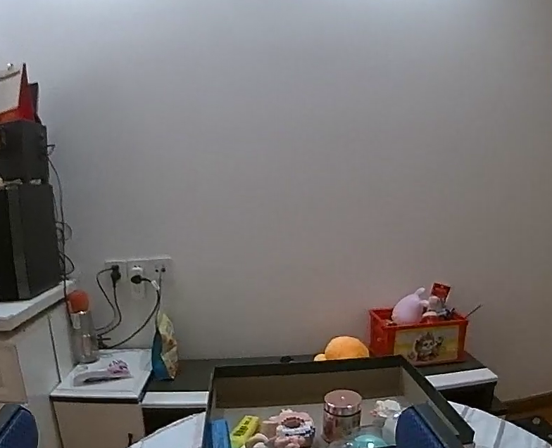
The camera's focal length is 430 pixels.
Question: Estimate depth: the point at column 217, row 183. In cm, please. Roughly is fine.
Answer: 151 centimetres

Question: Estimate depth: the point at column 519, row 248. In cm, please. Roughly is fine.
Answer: 164 centimetres

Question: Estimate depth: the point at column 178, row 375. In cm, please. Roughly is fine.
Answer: 138 centimetres

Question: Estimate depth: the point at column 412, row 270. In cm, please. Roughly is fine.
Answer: 159 centimetres

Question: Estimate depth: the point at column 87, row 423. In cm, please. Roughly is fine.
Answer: 113 centimetres

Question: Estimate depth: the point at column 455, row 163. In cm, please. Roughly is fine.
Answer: 159 centimetres

